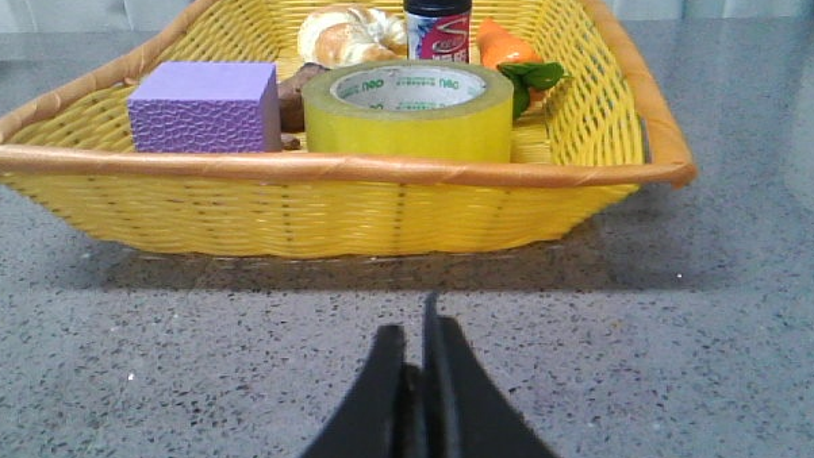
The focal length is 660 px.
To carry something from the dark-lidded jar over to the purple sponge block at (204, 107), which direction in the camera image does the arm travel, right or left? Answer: left
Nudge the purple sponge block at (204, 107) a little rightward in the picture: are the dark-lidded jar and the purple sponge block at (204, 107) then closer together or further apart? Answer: closer together
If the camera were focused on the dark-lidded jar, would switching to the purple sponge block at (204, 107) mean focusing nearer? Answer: yes
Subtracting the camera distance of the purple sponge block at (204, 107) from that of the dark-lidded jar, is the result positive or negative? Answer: positive
